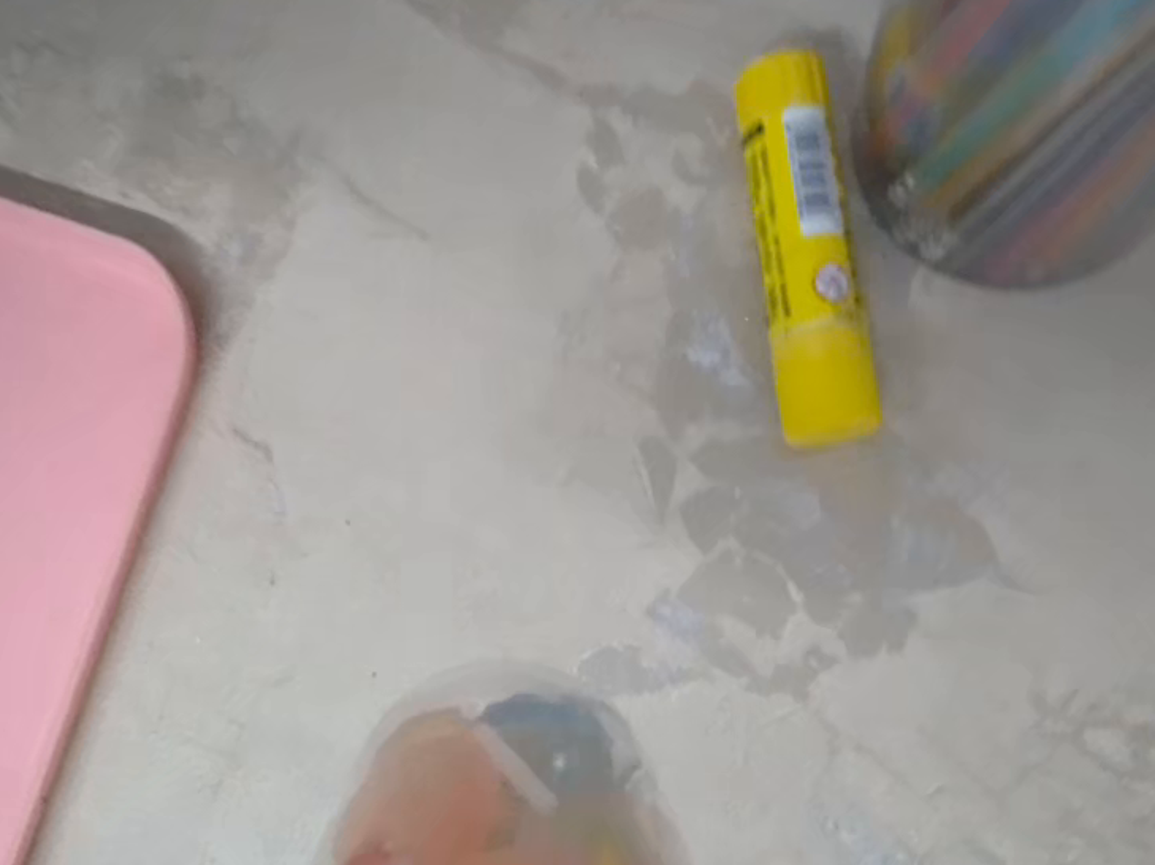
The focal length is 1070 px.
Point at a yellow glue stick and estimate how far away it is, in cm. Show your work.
Location: (781, 97)
Opposite edges: (776, 53), (834, 442)
Size in pixels = √((834 − 776)² + (442 − 53)²) = 393 px
True size ≈ 10.0 cm
Depth = focal length × true size ÷ size in pixels = 1070 × 10.0 ÷ 393 = 27.2 cm
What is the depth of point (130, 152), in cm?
36.4
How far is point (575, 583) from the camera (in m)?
0.312
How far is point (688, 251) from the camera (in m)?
0.315
